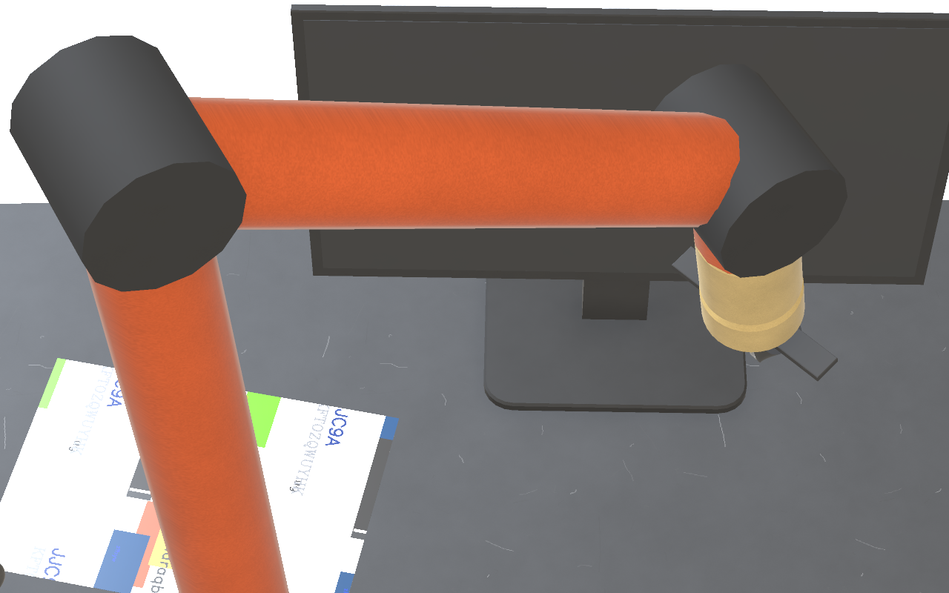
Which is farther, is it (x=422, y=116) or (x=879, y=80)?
(x=879, y=80)

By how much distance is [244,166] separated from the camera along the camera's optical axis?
129.2 centimetres

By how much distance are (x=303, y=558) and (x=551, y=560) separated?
7.80 inches

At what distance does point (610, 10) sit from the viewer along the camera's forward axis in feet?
6.029

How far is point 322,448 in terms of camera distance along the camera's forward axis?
2.070 m

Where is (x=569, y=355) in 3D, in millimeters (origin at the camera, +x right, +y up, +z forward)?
(80, -50, 2116)

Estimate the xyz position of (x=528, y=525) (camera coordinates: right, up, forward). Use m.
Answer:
(0.043, -0.184, 2.024)

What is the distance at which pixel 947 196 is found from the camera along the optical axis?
3085 millimetres

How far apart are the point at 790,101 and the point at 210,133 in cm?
72.7

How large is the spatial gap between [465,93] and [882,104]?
0.316 meters

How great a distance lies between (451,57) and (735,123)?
1.337ft

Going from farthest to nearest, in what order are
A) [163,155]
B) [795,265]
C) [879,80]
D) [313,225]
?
[879,80] → [795,265] → [313,225] → [163,155]

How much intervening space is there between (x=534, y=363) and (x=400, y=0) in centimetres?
127.1

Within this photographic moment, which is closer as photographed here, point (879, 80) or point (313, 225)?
point (313, 225)

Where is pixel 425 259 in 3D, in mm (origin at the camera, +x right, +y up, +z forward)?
(-40, 31, 2063)

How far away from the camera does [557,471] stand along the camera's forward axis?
6.745 ft

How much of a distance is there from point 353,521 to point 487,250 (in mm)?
246

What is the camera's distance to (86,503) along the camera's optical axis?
2.038 m

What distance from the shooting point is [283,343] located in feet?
7.011

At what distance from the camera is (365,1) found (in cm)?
329.1

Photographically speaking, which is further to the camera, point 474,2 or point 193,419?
point 474,2

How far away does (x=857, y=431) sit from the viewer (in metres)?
2.080

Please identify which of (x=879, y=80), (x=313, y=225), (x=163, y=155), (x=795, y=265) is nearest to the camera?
(x=163, y=155)
